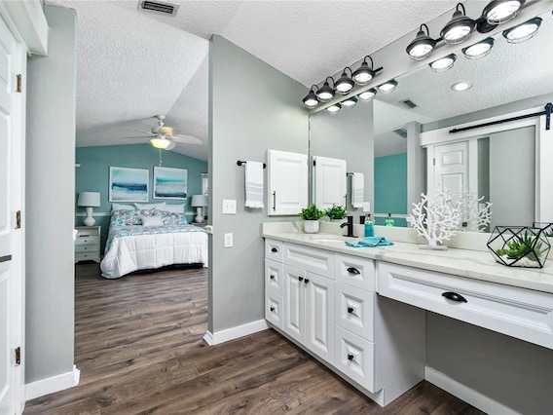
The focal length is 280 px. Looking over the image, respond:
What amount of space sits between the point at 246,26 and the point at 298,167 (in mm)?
1280

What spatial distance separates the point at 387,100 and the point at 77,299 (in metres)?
4.10

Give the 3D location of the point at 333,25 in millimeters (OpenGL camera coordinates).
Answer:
(436, 1373, -2090)

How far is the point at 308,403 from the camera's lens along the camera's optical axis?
163 cm

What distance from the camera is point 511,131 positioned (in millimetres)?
1506

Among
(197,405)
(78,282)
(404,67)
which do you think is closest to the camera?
(197,405)

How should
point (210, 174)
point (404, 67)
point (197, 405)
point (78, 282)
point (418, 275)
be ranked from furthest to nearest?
point (78, 282) > point (210, 174) > point (404, 67) > point (197, 405) > point (418, 275)

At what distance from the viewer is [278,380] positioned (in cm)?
186

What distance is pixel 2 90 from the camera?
1394 mm

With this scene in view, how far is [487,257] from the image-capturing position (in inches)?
55.3

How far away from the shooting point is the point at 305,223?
266 cm

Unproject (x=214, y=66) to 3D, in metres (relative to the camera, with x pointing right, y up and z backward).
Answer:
(-0.52, 1.20, -2.41)

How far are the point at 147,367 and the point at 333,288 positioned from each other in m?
1.47

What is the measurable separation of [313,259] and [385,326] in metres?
0.65

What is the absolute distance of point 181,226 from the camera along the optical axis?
552 cm

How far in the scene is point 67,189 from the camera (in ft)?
6.03

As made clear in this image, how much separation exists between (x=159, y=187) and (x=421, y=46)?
6.46 m

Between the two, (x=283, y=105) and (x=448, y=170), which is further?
(x=283, y=105)

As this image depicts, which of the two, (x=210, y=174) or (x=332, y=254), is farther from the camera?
(x=210, y=174)

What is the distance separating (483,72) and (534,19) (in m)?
0.30

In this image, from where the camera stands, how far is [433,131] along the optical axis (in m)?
1.85

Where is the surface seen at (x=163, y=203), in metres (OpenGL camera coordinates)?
(-2.74, 0.11, -6.94)

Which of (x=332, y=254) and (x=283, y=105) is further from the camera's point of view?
(x=283, y=105)
